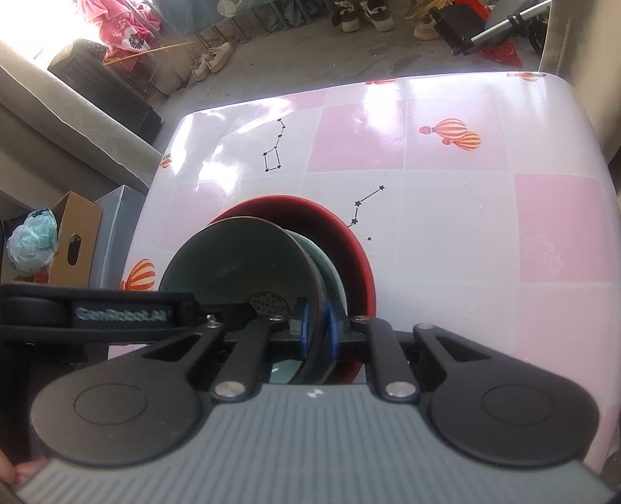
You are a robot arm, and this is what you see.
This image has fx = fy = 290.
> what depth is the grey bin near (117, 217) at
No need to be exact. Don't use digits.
six hundred fifty-seven millimetres
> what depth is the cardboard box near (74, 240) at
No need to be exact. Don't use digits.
five hundred ninety-four millimetres
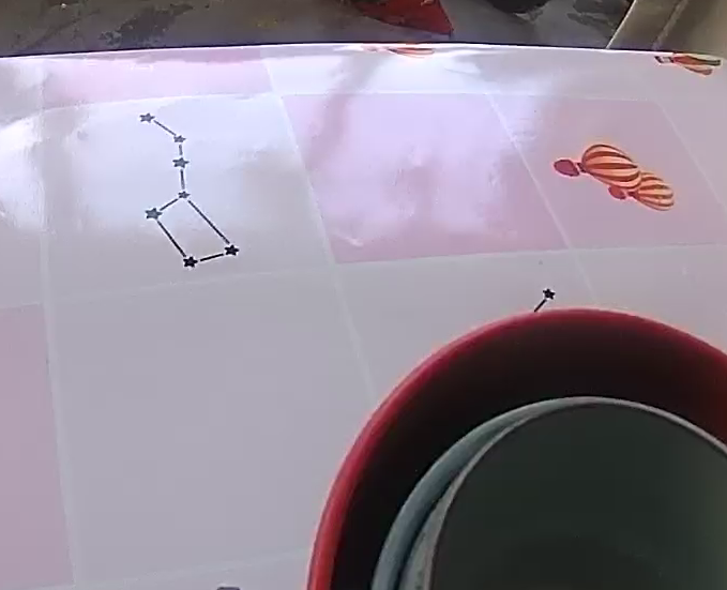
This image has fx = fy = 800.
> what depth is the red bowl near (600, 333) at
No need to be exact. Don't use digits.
one hundred eighty-three millimetres
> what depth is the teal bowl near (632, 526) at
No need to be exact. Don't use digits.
one hundred eighty-two millimetres
